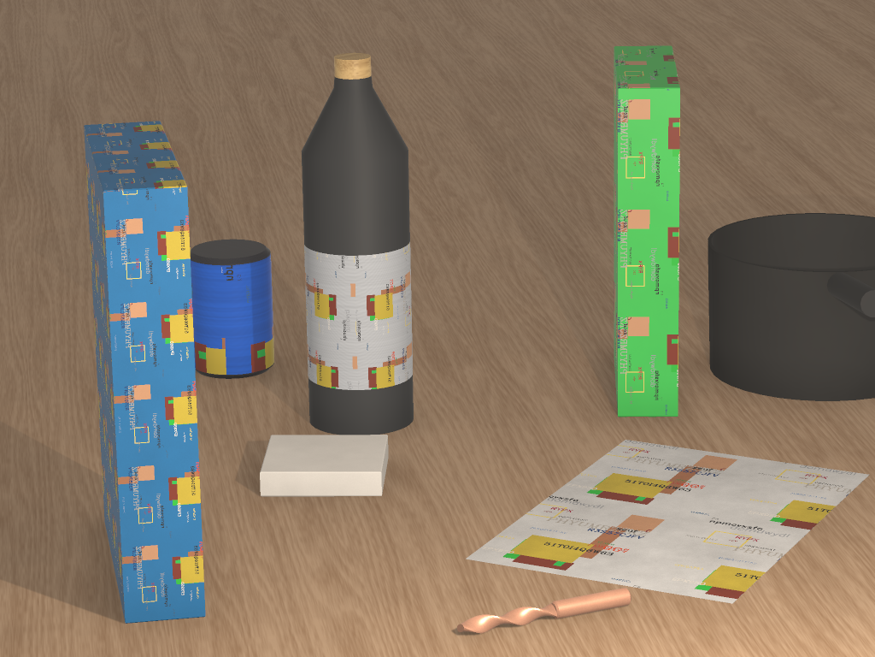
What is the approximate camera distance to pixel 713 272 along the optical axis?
252.9 cm

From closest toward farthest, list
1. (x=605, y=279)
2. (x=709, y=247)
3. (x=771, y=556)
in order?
(x=771, y=556) < (x=709, y=247) < (x=605, y=279)

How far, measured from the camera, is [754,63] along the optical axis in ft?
12.671

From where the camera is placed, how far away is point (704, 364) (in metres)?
2.590

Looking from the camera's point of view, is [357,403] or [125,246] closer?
[125,246]

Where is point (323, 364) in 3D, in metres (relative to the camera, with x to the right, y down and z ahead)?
(-0.095, 0.030, 2.411)

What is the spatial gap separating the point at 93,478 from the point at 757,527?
534mm

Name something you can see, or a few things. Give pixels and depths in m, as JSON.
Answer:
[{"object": "can", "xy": [231, 308], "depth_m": 2.551}, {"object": "bottle", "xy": [357, 261], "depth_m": 2.374}]

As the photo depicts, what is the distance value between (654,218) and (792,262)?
0.940 ft

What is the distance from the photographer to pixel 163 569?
202.8cm

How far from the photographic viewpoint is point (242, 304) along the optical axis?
255.2cm

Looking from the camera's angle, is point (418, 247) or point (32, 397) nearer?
point (32, 397)

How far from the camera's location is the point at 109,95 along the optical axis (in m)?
3.737

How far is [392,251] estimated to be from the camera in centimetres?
238.4

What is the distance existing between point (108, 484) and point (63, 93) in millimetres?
1694

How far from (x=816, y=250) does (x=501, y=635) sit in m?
0.763

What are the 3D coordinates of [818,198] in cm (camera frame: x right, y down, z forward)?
(41.3, -14.0, 315.8)

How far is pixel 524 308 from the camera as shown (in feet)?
9.092
